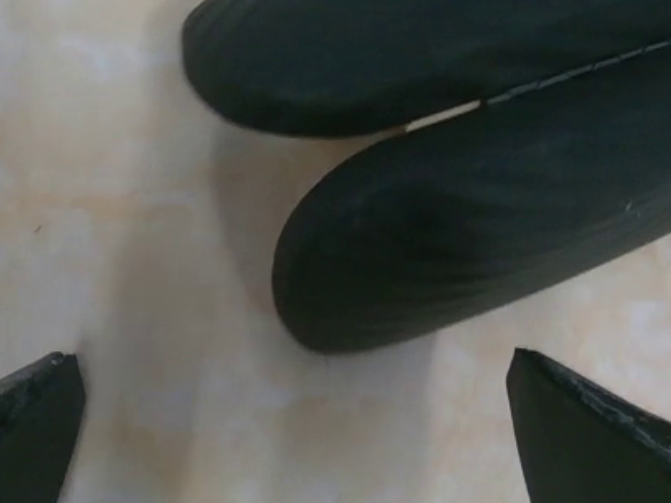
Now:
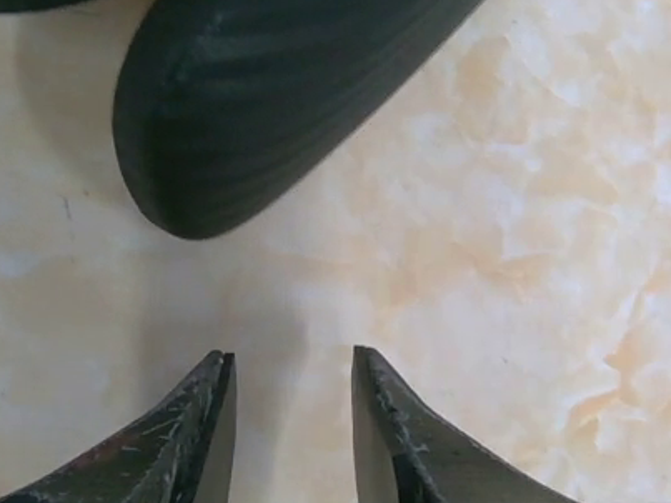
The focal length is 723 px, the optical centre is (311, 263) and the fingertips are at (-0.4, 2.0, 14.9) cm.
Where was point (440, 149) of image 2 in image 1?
[654, 334]
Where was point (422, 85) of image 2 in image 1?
[647, 273]
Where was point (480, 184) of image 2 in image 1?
out of view
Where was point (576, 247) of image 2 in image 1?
out of view
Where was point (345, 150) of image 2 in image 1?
[561, 323]
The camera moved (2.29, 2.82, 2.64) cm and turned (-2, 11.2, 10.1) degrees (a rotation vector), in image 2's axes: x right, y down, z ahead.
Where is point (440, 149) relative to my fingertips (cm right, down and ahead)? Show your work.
In image 1: (654, 334)
Lens distortion: small
With the camera's turn undone = (654, 334) rotated by (2, -11.2, -10.1) degrees = (498, 260)
Parallax in y = 260 − 149 = 111 px
Pixels from centre = 260 − 263 = -3 px
Depth = (focal length × move down − pixels from centre × move ahead) / parallax = (723 × 2.82 − (-3) × 2.64) / 111 = (2038.86 − (-7.92)) / 111 = 2046.78 / 111 = 18.4 cm
Right of the camera = (x − centre x) × depth / focal length = (440 − 311) × 18.4 / 723 = 3.3 cm
Down from the camera = (y − centre y) × depth / focal length = (149 − 263) × 18.4 / 723 = -2.9 cm
From the fingertips = (right, down, depth) − fingertips = (3.3, -2.9, 18.4) − (-0.4, 2.0, 14.9) = (3.7, -4.9, 3.5) cm
Would the fingertips close on that exact spot? no
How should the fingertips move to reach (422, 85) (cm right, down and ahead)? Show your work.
In image 1: (647, 273)
Lens distortion: small
With the camera's turn undone = (647, 273) rotated by (2, -11.2, -10.1) degrees = (483, 205)
Parallax in y = 205 − 85 = 120 px
Pixels from centre = 205 − 263 = -58 px
Depth = (focal length × move down − pixels from centre × move ahead) / parallax = (723 × 2.82 − (-58) × 2.64) / 120 = (2038.86 − (-153.12)) / 120 = 2191.98 / 120 = 18.3 cm
Right of the camera = (x − centre x) × depth / focal length = (422 − 311) × 18.3 / 723 = 2.8 cm
Down from the camera = (y − centre y) × depth / focal length = (85 − 263) × 18.3 / 723 = -4.5 cm
From the fingertips = (right, down, depth) − fingertips = (2.8, -4.5, 18.3) − (-0.4, 2.0, 14.9) = (3.2, -6.5, 3.4) cm
Would the fingertips close on that exact spot? no
